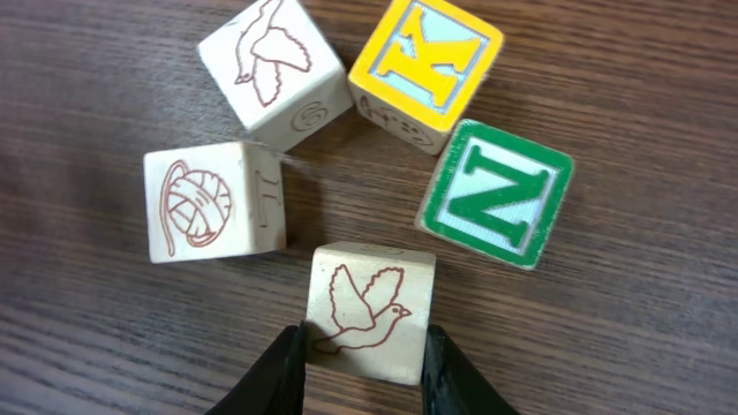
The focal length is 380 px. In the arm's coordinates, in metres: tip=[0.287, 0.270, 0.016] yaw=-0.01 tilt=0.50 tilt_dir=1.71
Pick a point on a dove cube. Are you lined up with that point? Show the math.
Dove cube: pixel (270, 59)
Spot straight below the gripper: (364, 344)
Gap right in the picture ≈ -0.025 m
Gap up in the picture ≈ 0.074 m
Picture right, in the arm's axes = (cos(yaw), sin(yaw)) = (cos(-0.01), sin(-0.01)) = (1.000, -0.010)
Picture up, in the arm's axes = (-sin(yaw), cos(yaw)) = (0.010, 1.000)
Move = gap right · picture right + gap up · picture up = -0.025 · (1.000, -0.010) + 0.074 · (0.010, 1.000) = (-0.024, 0.074) m
Goal = tip + move = (0.287, 0.270) + (-0.024, 0.074) = (0.263, 0.344) m
Length of the move = √((-0.024)² + 0.074²) = 0.078 m
Lined up (within 0.02 m)? 0.078 ≥ 0.02, so no
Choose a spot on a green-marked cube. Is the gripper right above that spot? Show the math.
Green-marked cube: pixel (501, 179)
Spot straight below the gripper: (364, 344)
Gap right in the picture ≈ 0.033 m
Gap up in the picture ≈ 0.041 m
Picture right, in the arm's axes = (cos(yaw), sin(yaw)) = (cos(-0.01), sin(-0.01)) = (1.000, -0.010)
Picture up, in the arm's axes = (-sin(yaw), cos(yaw)) = (0.010, 1.000)
Move = gap right · picture right + gap up · picture up = 0.033 · (1.000, -0.010) + 0.041 · (0.010, 1.000) = (0.033, 0.041) m
Goal = tip + move = (0.287, 0.270) + (0.033, 0.041) = (0.320, 0.311) m
Length of the move = √(0.033² + 0.041²) = 0.053 m
Lined up (within 0.02 m)? 0.053 ≥ 0.02, so no
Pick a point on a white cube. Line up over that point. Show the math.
White cube: pixel (213, 183)
Spot straight below the gripper: (364, 344)
Gap right in the picture ≈ -0.039 m
Gap up in the picture ≈ 0.041 m
Picture right, in the arm's axes = (cos(yaw), sin(yaw)) = (cos(-0.01), sin(-0.01)) = (1.000, -0.010)
Picture up, in the arm's axes = (-sin(yaw), cos(yaw)) = (0.010, 1.000)
Move = gap right · picture right + gap up · picture up = -0.039 · (1.000, -0.010) + 0.041 · (0.010, 1.000) = (-0.039, 0.041) m
Goal = tip + move = (0.287, 0.270) + (-0.039, 0.041) = (0.248, 0.311) m
Length of the move = √((-0.039)² + 0.041²) = 0.057 m
Lined up to begin with (within 0.02 m)? 0.057 ≥ 0.02, so no
